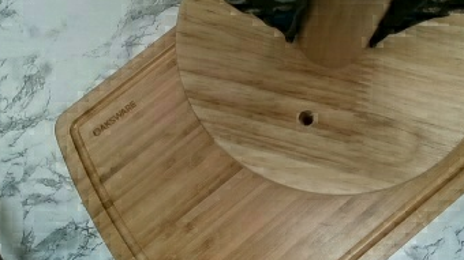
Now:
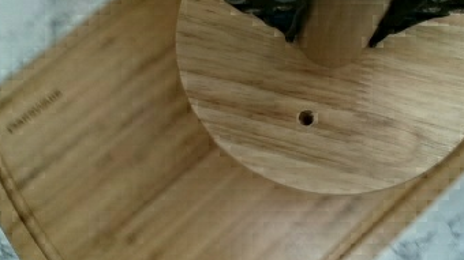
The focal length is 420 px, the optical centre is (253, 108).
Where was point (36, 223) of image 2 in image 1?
[115, 210]
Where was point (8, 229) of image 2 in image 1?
[94, 214]
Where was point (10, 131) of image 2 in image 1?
[95, 134]
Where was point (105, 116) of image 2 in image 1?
[170, 125]
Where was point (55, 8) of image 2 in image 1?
[128, 30]
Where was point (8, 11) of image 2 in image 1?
[92, 32]
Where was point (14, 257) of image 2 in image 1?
[97, 237]
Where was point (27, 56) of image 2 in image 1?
[107, 71]
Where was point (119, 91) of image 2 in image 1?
[181, 105]
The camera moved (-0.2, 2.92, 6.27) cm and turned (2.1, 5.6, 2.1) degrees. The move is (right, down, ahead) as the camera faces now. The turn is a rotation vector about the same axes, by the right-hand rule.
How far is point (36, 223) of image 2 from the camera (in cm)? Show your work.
Match in image 1: (115, 210)
Lens distortion: small
Without the rotation = (115, 210) rotated by (-2.1, -5.6, -2.1) degrees = (71, 237)
Parallax in x = 71 − 36 = 35 px
Pixels from centre = 71 − 253 = -182 px
Depth = (focal length × move right − pixels from centre × move ahead) / parallax = (420 × (-0.2) − (-182) × 6.27) / 35 = (-84 − (-1141.14)) / 35 = 1057.14 / 35 = 30.2 cm
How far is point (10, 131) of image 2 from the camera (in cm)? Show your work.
Match in image 1: (95, 134)
Lens distortion: small
Without the rotation = (95, 134) rotated by (-2.1, -5.6, -2.1) degrees = (47, 158)
Parallax in x = 47 − 10 = 37 px
Pixels from centre = 47 − 253 = -206 px
Depth = (focal length × move right − pixels from centre × move ahead) / parallax = (420 × (-0.2) − (-206) × 6.27) / 37 = (-84 − (-1291.62)) / 37 = 1207.62 / 37 = 32.6 cm
